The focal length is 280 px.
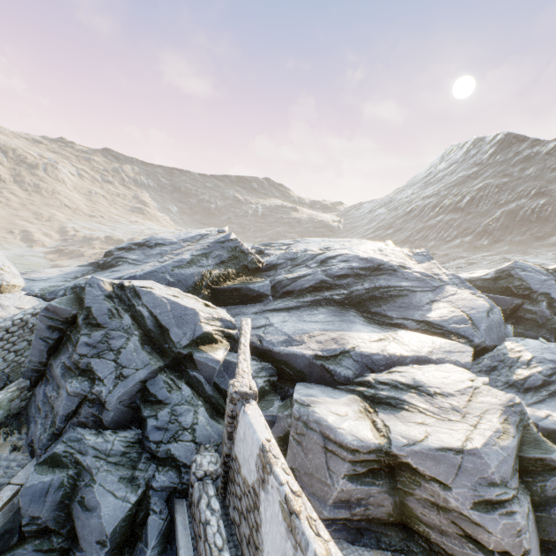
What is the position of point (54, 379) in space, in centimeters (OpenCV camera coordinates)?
(-756, 343, 954)

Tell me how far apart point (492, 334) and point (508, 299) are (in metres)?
6.56

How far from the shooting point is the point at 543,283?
18.4m

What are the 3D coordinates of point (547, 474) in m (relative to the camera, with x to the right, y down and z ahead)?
(6.90, 5.03, 7.16)

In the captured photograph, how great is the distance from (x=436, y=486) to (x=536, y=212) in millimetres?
90368

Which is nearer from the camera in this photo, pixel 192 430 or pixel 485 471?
pixel 485 471

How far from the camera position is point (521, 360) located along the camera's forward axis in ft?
43.5

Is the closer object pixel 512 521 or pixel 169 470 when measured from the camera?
pixel 512 521

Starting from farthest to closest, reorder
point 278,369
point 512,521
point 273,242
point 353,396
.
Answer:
point 273,242 → point 278,369 → point 353,396 → point 512,521

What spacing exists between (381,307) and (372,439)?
9.42 meters

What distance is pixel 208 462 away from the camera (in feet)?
24.2

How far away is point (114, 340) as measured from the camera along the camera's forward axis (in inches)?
361

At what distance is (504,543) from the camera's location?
574 cm

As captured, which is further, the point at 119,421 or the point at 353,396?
the point at 353,396

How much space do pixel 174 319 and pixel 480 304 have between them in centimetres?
1583

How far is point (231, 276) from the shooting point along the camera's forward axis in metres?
16.8

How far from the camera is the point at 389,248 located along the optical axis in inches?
804

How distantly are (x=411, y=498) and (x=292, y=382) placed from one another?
5473mm

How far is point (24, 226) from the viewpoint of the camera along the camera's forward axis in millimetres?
74326

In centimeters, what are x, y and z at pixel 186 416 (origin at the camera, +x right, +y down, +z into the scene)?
(-281, 424, 862)

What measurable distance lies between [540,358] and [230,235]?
17.0 meters

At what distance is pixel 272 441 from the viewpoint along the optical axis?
236 inches

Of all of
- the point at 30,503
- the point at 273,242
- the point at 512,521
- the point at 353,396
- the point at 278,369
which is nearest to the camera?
the point at 512,521
